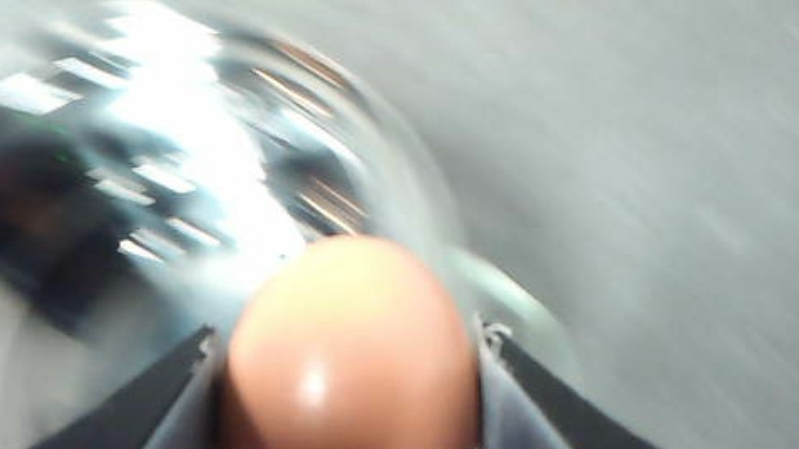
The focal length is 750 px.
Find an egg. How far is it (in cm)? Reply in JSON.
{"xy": [349, 401], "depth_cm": 10.3}
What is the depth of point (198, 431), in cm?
11.0
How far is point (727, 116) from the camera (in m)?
0.421
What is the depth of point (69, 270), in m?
0.337
